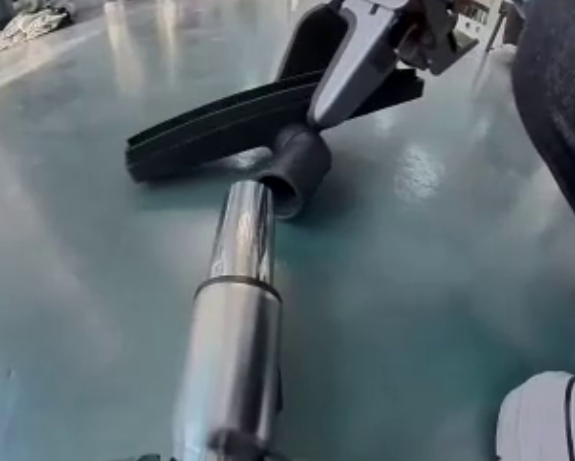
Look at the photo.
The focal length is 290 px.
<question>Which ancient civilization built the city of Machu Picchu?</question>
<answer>The Inca</answer>
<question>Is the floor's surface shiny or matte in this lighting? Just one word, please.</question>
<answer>Shiny</answer>
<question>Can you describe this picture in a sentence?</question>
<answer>A shiny metal tube points toward a wide black nozzle-like attachment on a smooth, glossy greenish floor, with a grey mechanical gripper at the attachment.</answer>
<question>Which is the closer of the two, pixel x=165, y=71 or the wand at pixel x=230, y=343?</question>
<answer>wand at pixel x=230, y=343</answer>
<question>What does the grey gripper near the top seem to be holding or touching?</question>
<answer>It is touching a wide black attachment with a round, open socket.</answer>
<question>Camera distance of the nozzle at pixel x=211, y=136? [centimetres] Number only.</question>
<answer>22.5</answer>
